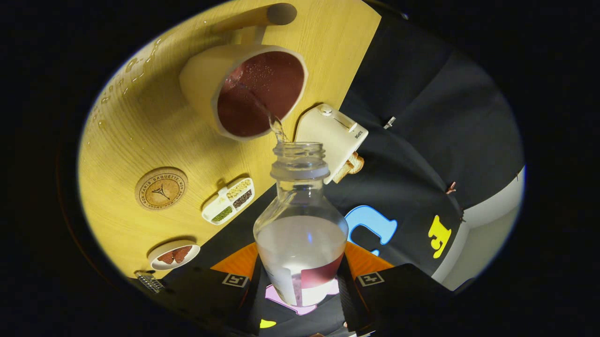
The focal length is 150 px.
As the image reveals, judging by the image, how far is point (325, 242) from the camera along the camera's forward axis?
0.080 m

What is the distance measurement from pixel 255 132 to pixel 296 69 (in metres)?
0.065

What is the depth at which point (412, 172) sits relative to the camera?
2.794 feet

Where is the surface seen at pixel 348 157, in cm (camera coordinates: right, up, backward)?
(10.6, 4.7, -35.3)

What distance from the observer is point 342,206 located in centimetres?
68.2

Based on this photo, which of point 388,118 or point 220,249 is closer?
point 220,249

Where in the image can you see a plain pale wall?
(487, 220)

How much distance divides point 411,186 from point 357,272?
972 millimetres

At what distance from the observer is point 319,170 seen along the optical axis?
8.6cm

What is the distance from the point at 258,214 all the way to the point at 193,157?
477mm

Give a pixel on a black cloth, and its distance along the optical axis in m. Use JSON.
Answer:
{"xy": [422, 117], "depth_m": 0.735}

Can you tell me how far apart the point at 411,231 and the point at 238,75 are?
1.014m

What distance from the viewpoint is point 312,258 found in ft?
0.255

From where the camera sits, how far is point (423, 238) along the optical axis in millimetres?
655

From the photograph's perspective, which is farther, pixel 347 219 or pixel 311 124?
pixel 347 219

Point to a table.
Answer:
(140,131)

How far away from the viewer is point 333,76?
330mm

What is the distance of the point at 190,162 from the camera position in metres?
0.186

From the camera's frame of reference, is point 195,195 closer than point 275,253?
No

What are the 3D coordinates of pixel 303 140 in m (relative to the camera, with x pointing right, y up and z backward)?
(0.001, 0.102, -0.392)
